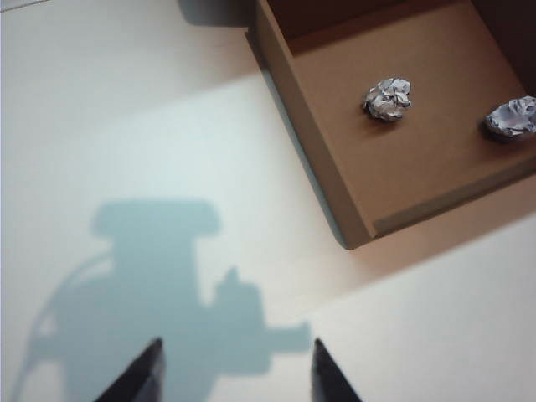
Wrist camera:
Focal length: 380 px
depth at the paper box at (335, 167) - 24 cm
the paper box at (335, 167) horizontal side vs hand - right
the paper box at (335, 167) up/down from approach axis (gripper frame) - 2 cm down
